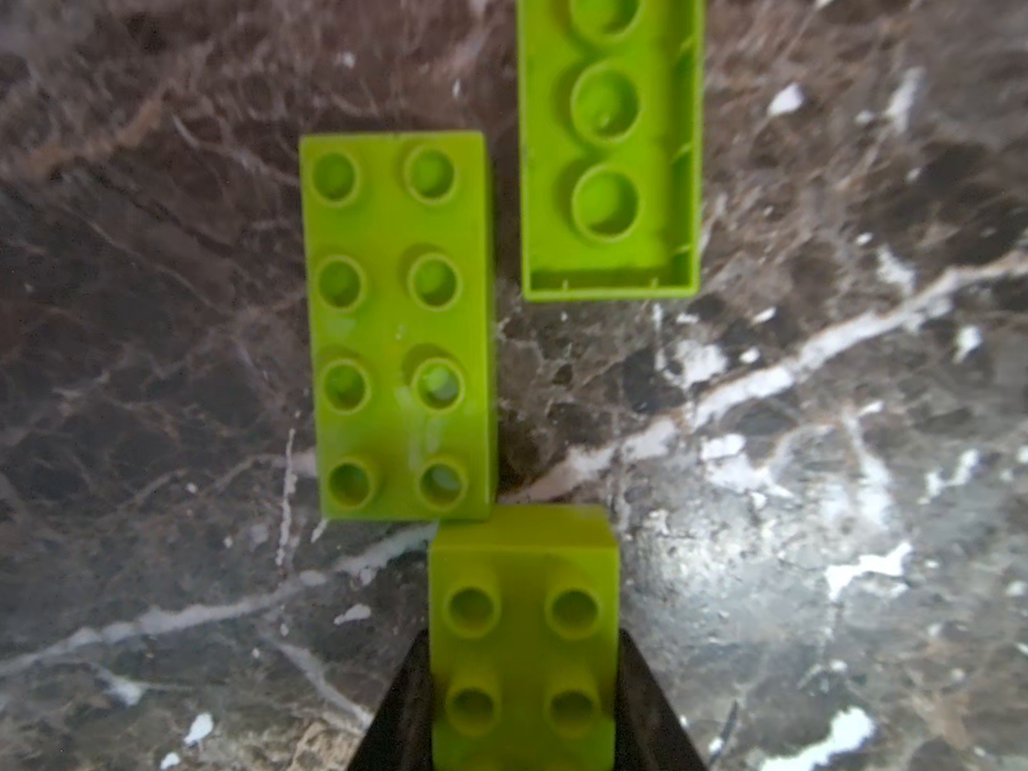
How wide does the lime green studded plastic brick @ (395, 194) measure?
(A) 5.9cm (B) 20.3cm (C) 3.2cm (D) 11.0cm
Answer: (C)
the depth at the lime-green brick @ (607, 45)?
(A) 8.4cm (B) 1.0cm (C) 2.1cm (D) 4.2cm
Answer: (A)
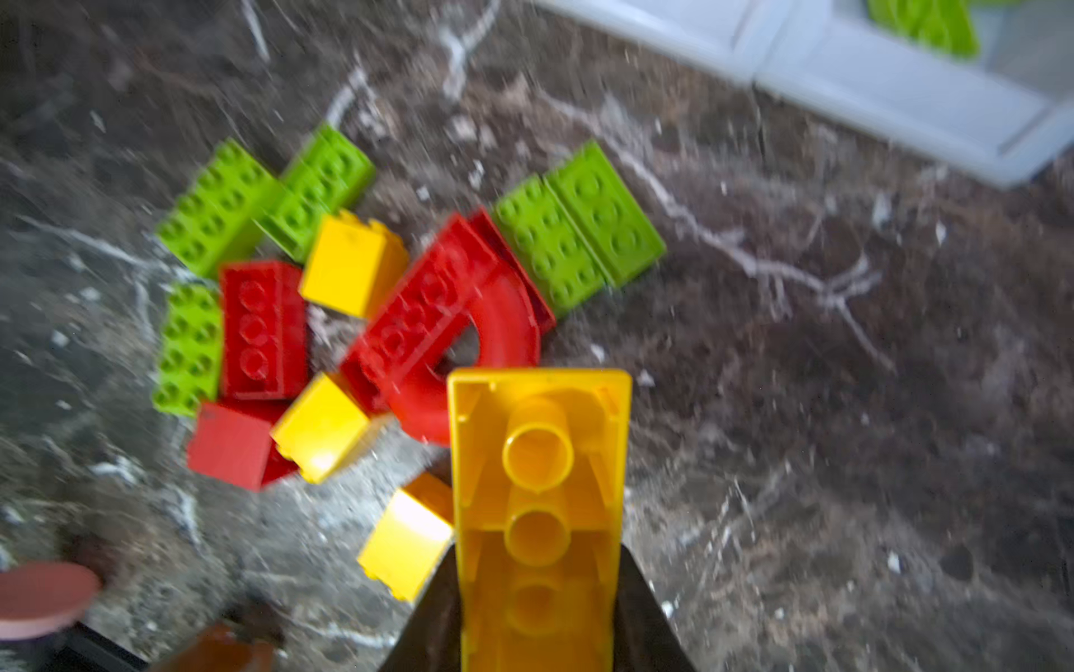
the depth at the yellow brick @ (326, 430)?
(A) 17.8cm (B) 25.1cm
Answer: (A)
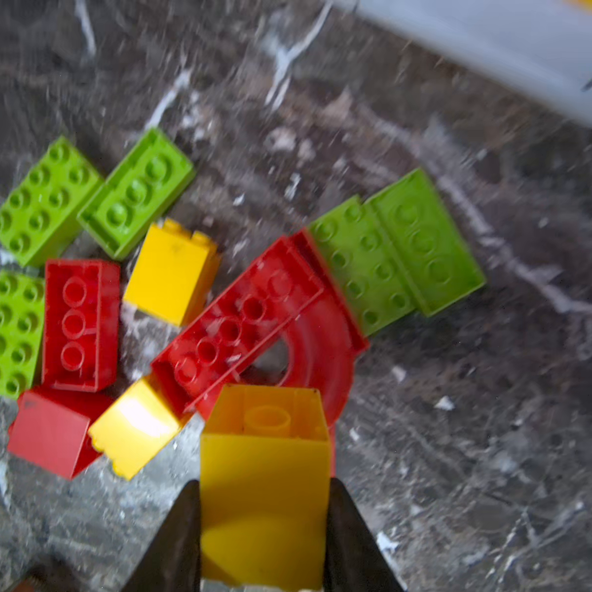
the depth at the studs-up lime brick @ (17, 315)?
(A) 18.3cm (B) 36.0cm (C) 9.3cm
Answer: (A)
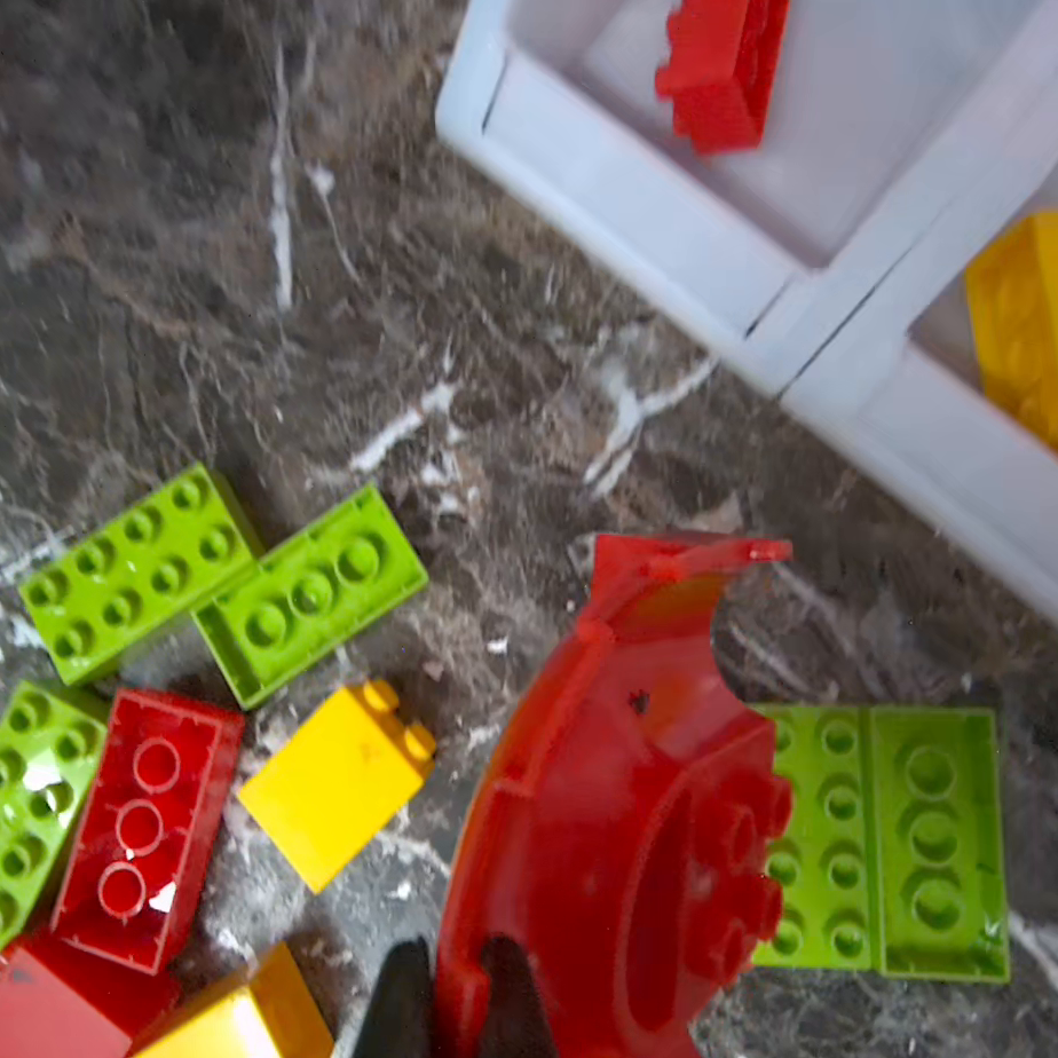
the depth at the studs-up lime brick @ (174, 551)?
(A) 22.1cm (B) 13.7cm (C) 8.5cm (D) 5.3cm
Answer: (A)
